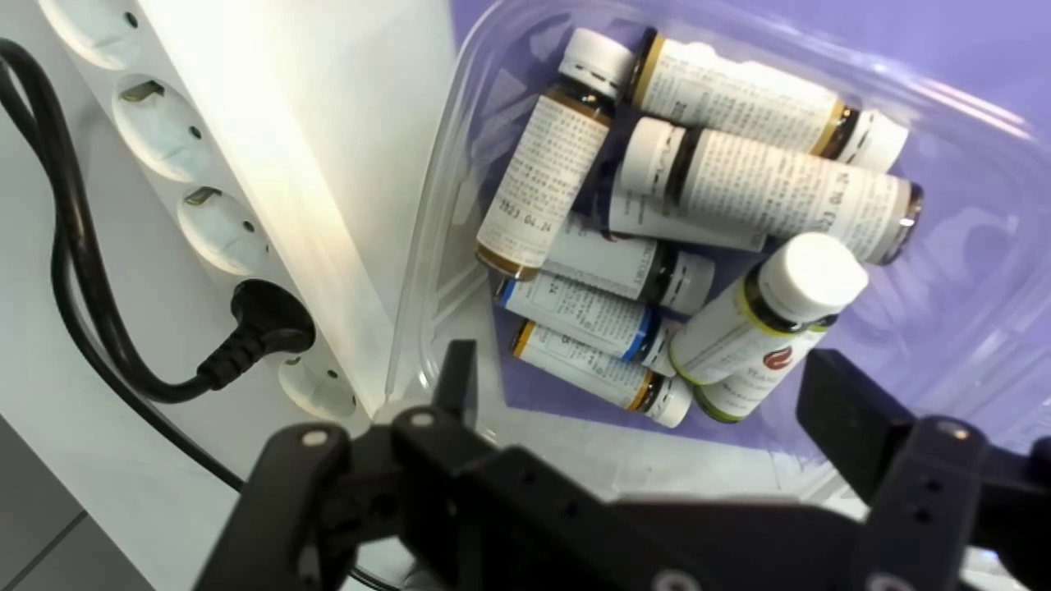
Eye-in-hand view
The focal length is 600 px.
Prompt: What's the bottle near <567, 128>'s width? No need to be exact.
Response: ~2cm

